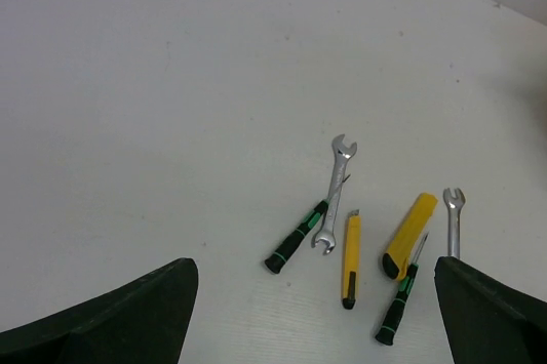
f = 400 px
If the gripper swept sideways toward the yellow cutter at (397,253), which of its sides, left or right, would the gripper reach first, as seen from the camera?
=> Left.
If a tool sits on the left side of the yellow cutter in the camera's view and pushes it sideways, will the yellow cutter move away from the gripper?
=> Yes.
